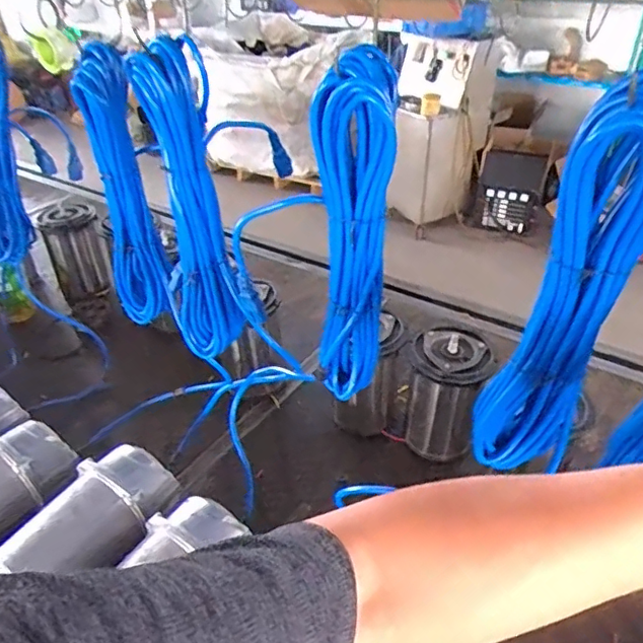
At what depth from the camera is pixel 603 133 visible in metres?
0.357

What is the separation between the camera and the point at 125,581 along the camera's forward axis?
0.846 feet

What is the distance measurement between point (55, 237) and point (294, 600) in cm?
126.7

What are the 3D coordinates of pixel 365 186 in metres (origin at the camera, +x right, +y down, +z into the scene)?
(0.040, -0.123, 0.517)

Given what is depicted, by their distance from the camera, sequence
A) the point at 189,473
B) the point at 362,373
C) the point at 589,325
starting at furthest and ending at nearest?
1. the point at 189,473
2. the point at 362,373
3. the point at 589,325

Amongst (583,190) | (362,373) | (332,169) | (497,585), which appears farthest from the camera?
(362,373)

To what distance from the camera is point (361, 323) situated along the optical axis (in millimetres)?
621

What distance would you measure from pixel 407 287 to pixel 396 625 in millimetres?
1120

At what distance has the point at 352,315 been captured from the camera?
0.607 metres

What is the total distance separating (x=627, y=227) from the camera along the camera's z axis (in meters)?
0.398

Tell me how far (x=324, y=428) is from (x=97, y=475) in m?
0.418

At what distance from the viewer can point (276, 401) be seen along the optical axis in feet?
3.629

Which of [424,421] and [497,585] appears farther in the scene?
[424,421]

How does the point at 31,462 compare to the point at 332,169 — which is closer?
the point at 332,169

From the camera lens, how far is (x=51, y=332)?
142.5cm

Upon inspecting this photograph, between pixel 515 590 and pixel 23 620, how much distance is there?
250 millimetres

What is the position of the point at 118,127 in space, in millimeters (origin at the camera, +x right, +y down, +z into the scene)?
(-232, -221, 649)

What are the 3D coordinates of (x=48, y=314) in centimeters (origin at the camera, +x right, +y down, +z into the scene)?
(-67.0, -1.6, 139.6)

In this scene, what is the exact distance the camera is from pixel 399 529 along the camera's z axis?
33.8cm

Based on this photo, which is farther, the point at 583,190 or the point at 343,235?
the point at 343,235

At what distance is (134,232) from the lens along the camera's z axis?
78.3cm

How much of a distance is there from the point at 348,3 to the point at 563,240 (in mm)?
394

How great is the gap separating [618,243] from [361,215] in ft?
0.723
